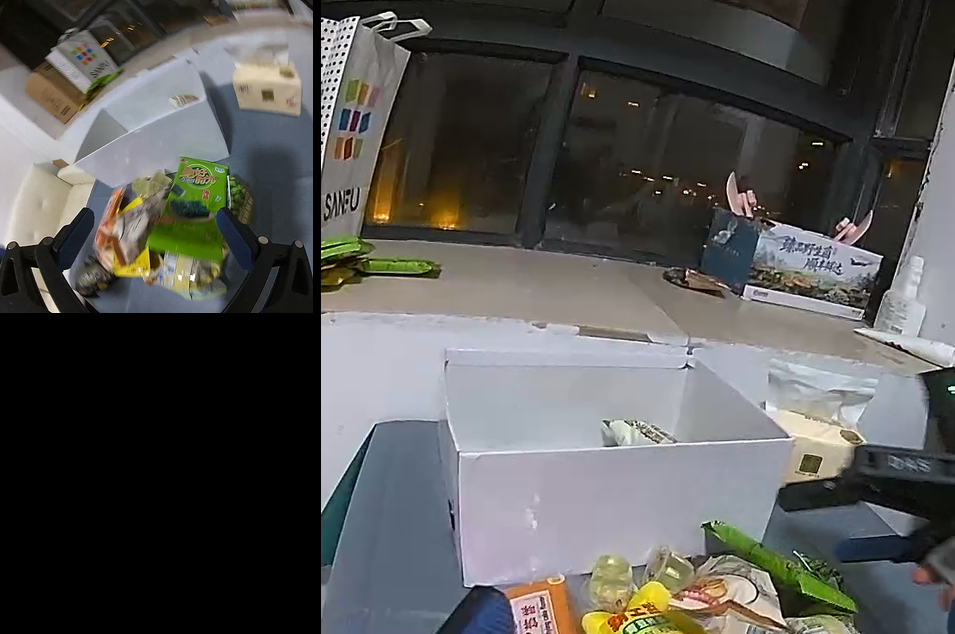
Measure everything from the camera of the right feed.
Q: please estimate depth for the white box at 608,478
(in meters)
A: Approximately 0.367 m.
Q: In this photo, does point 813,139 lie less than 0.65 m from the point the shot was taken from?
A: no
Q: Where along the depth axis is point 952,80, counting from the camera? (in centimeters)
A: 91.7 cm or so.
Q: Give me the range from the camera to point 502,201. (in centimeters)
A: About 108.4 cm from the camera.
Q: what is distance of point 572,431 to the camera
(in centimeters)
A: About 56.9 cm.
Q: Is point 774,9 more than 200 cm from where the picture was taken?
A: no
